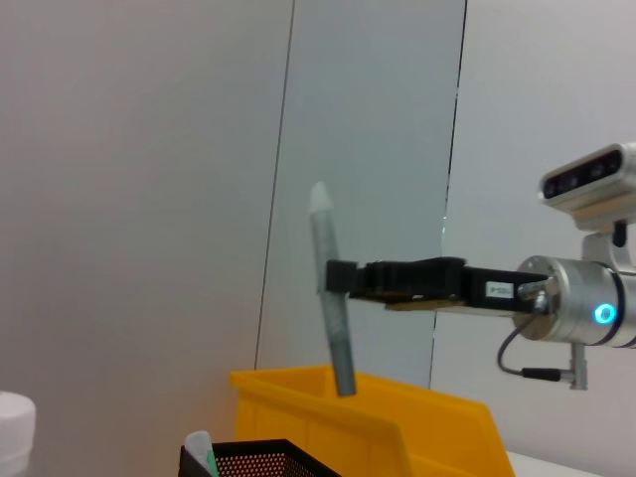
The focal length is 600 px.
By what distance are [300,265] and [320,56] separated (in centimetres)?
23.5

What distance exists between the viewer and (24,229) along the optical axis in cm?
42.9

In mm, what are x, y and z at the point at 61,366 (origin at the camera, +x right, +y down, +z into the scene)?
(-187, 93, 456)

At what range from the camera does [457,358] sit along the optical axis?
915 millimetres

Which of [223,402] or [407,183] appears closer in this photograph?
[223,402]

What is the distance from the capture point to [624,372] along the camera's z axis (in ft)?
2.62

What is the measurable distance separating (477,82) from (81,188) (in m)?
0.67

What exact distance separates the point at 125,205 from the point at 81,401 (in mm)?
157

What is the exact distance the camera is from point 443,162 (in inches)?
36.65

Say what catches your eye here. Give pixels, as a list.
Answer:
- slim grey art knife (339, 341)

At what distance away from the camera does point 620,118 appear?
0.83 meters

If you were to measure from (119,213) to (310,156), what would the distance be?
0.25 meters

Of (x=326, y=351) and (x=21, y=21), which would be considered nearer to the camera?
(x=21, y=21)

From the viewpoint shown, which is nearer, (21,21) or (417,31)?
(21,21)

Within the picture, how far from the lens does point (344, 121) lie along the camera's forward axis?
0.72m

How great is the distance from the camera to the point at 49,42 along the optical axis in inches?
17.16

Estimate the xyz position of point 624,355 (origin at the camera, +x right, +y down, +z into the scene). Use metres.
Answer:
(0.410, 0.150, 0.801)

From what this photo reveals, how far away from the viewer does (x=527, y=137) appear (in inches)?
35.12
